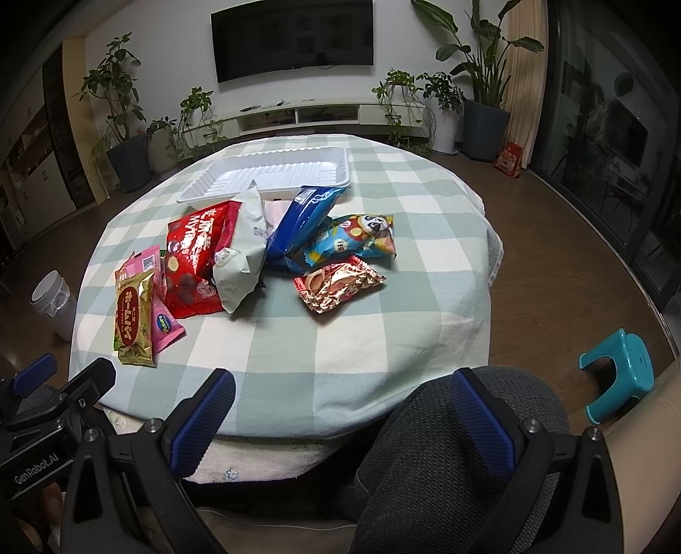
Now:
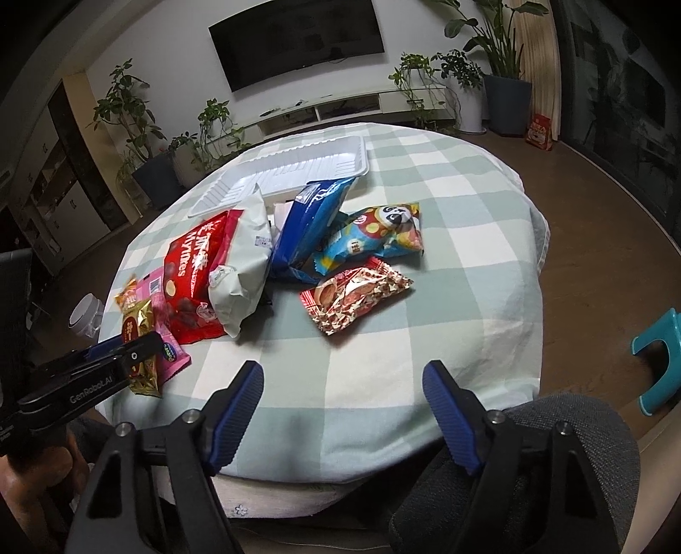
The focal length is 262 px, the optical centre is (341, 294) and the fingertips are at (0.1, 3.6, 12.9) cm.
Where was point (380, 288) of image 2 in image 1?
[360, 280]
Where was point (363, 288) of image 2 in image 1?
[346, 279]
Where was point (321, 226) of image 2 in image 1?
[313, 225]
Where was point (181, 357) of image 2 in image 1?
[176, 329]
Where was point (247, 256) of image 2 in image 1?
[249, 243]
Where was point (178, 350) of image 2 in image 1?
[173, 322]
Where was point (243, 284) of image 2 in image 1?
[249, 265]
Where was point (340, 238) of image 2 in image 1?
[328, 237]
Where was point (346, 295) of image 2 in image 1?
[331, 284]
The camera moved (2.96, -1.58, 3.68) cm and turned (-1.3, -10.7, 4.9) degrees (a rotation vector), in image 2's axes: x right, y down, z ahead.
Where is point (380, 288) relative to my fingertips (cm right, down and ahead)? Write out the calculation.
Same point in image 1: (360, 280)
Lens distortion: small
Without the rotation = (360, 280) rotated by (1.3, 10.7, -4.9) degrees = (409, 270)
Disparity in x = 409 − 380 = 29 px
Pixels from centre = 409 − 341 = 68 px
Depth = (focal length × move right − pixels from centre × move ahead) ÷ disparity = (262 × 2.96 − 68 × 3.68) ÷ 29 = (775.52 − 250.24) ÷ 29 = 525.28 ÷ 29 = 18.1 cm
Right of the camera = (x − centre x) × depth ÷ focal length = (380 − 341) × 18.1 ÷ 262 = 2.7 cm
Down from the camera = (y − centre y) × depth ÷ focal length = (288 − 294) × 18.1 ÷ 262 = -0.4 cm
From the fingertips = (right, down, depth) − fingertips = (2.7, -0.4, 18.1) − (0.1, 3.6, 12.9) = (2.6, -4.0, 5.2) cm
Would closing now pinch that exact spot? no
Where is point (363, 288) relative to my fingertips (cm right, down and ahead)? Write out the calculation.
Same point in image 1: (346, 279)
Lens distortion: small
Without the rotation = (346, 279) rotated by (1.3, 10.7, -4.9) degrees = (394, 270)
Disparity in x = 394 − 363 = 31 px
Pixels from centre = 394 − 341 = 53 px
Depth = (focal length × move right − pixels from centre × move ahead) ÷ disparity = (262 × 2.96 − 53 × 3.68) ÷ 31 = (775.52 − 195.04) ÷ 31 = 580.48 ÷ 31 = 18.7 cm
Right of the camera = (x − centre x) × depth ÷ focal length = (363 − 341) × 18.7 ÷ 262 = 1.6 cm
Down from the camera = (y − centre y) × depth ÷ focal length = (288 − 294) × 18.7 ÷ 262 = -0.4 cm
From the fingertips = (right, down, depth) − fingertips = (1.6, -0.4, 18.7) − (0.1, 3.6, 12.9) = (1.5, -4.0, 5.8) cm
Would closing now pinch that exact spot? no
